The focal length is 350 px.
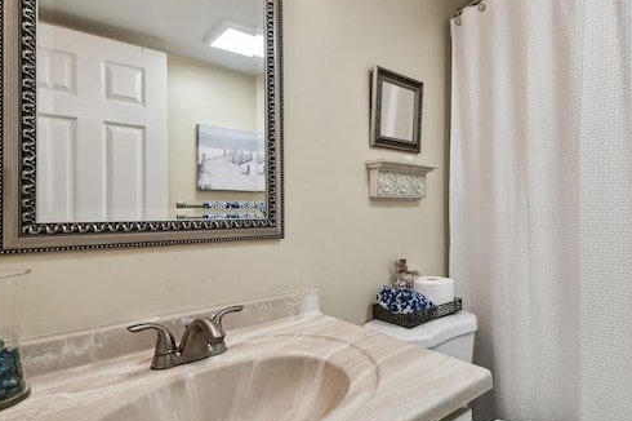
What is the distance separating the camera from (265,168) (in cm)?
98

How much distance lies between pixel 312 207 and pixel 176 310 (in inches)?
18.4

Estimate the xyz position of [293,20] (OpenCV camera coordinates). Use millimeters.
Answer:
(-66, -578, 1040)

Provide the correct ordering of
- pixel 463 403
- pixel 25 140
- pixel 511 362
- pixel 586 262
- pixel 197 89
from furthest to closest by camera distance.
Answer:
1. pixel 511 362
2. pixel 586 262
3. pixel 197 89
4. pixel 25 140
5. pixel 463 403

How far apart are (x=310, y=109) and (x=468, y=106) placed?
781 millimetres

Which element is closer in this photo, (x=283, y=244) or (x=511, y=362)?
(x=283, y=244)

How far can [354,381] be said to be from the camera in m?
0.65

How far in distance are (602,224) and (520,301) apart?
1.28 ft

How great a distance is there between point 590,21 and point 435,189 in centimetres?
78

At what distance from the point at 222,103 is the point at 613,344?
135cm

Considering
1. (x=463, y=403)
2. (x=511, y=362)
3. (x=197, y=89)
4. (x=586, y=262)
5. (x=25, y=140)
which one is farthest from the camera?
(x=511, y=362)

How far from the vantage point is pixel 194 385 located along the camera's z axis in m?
0.71

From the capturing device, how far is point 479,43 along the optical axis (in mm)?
1402

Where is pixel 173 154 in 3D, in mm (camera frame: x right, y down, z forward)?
(-339, -136, 852)

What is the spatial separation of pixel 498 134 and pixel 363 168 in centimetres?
59

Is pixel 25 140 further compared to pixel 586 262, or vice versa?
pixel 586 262

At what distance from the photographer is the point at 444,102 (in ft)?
5.18

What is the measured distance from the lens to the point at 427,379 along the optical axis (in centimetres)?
62

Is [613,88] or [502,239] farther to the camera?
[502,239]

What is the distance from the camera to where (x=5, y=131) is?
677mm

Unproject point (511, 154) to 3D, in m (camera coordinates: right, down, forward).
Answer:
(0.76, -0.22, 1.31)

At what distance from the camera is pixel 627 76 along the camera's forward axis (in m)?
1.00

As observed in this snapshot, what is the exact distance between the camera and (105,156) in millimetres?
773
